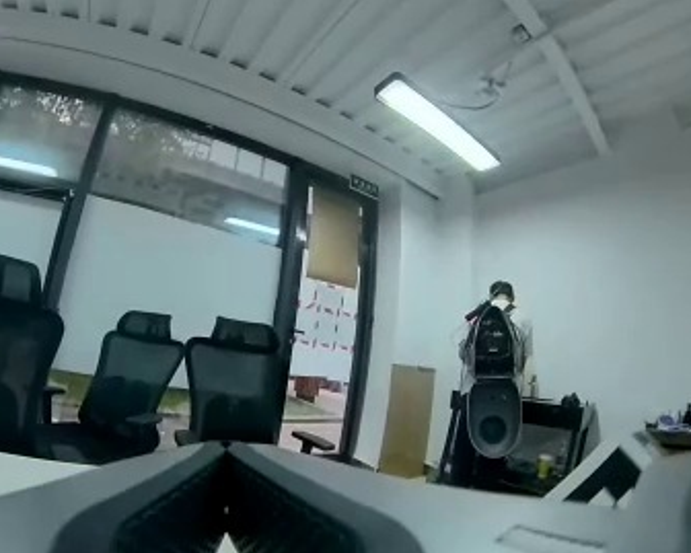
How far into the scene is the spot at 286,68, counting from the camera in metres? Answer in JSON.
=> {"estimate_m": 1.94}
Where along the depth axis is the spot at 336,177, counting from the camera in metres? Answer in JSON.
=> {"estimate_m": 2.82}
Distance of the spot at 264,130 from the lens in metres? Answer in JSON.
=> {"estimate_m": 2.24}
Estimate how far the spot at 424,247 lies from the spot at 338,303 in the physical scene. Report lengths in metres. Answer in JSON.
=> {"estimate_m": 0.98}
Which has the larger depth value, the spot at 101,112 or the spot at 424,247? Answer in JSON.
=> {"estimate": "spot at 424,247"}
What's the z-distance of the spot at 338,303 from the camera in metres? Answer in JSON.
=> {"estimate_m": 2.65}
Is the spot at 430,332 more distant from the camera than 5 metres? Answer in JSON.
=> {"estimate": false}
